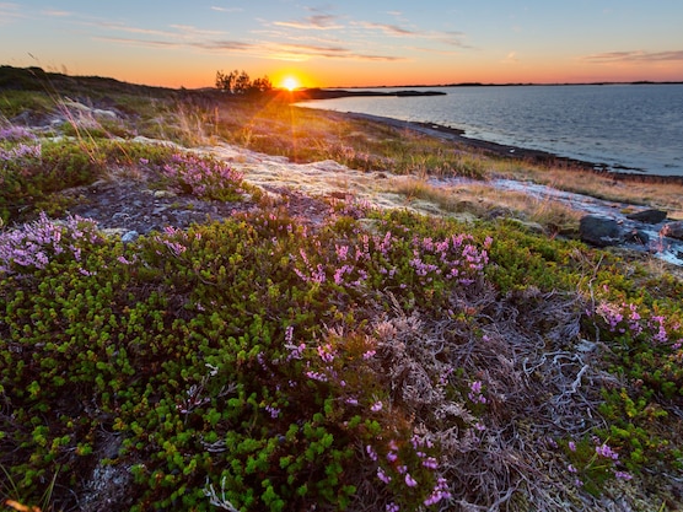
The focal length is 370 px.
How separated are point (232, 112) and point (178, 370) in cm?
3940

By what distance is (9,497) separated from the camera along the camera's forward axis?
2.29 metres

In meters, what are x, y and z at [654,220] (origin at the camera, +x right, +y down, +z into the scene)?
(10.64, -1.21, 12.79)

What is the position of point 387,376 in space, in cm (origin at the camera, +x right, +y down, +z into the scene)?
(39, 102, 316)

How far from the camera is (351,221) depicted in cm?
580

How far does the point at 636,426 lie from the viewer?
317cm

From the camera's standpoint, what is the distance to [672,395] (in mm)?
3496

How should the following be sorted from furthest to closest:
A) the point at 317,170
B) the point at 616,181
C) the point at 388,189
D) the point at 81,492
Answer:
1. the point at 616,181
2. the point at 317,170
3. the point at 388,189
4. the point at 81,492

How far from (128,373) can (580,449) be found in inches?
145

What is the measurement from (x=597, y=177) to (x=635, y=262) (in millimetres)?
34143

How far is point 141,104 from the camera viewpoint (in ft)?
108

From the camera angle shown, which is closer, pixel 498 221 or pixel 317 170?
pixel 498 221

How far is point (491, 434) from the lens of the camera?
3030mm

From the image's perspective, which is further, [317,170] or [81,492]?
[317,170]

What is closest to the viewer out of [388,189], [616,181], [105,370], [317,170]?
[105,370]

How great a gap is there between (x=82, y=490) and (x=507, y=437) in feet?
10.3

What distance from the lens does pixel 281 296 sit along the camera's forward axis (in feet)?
12.6

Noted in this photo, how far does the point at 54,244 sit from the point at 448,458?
15.1ft

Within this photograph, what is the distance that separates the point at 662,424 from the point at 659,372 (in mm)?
496

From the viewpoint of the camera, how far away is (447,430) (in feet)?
9.31

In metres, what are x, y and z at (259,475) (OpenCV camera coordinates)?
(-0.55, 1.48, 2.52)

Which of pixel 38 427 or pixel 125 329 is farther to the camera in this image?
pixel 125 329

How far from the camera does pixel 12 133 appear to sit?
9.08 meters
